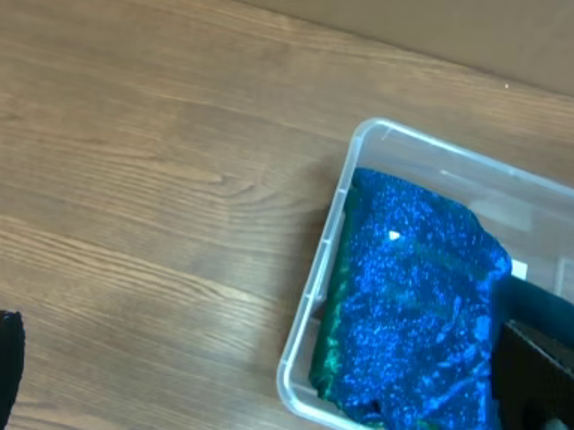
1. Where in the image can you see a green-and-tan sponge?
I don't see a green-and-tan sponge.
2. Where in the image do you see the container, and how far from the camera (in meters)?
column 314, row 305, 0.448 meters
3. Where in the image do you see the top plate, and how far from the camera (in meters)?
No top plate in view, so I can't say.
